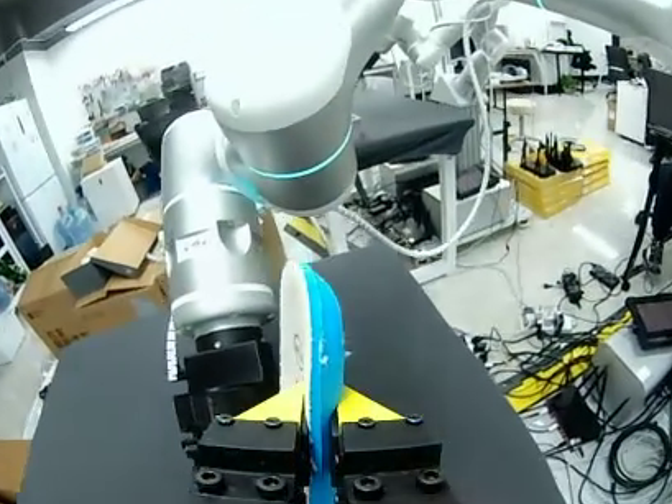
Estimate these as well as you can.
depth of point (87, 105): 11 ft
point (515, 140) distance from lens: 9 ft
point (462, 465) depth value: 1 ft
line length point (515, 140) to point (87, 105): 17 ft
farther target (point (551, 197), point (262, 471)): point (551, 197)
point (552, 61) depth value: 14 ft
point (160, 458) depth estimate: 1 ft
